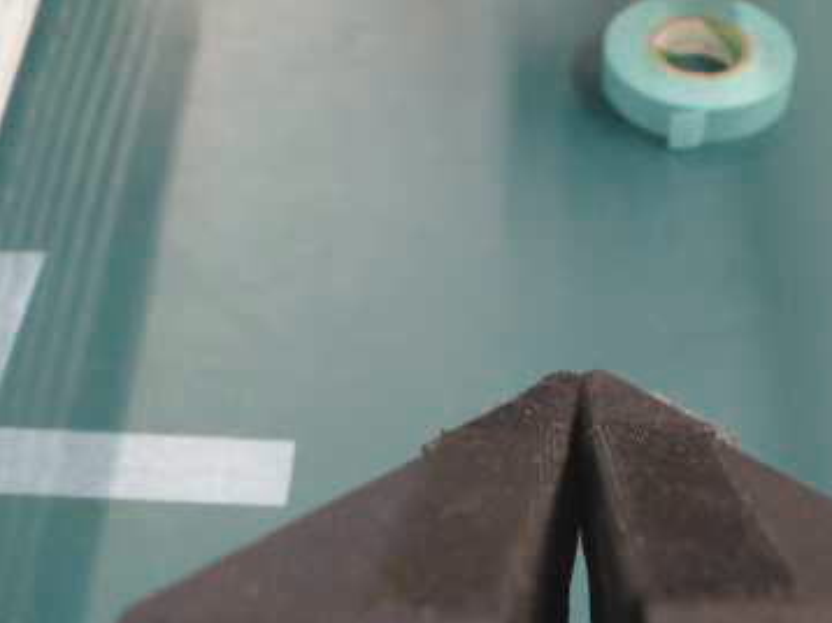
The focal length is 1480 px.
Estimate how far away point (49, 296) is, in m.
0.354
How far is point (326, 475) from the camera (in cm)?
32.3
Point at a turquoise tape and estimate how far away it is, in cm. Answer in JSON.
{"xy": [698, 66], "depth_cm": 42.1}
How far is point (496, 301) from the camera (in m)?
0.359
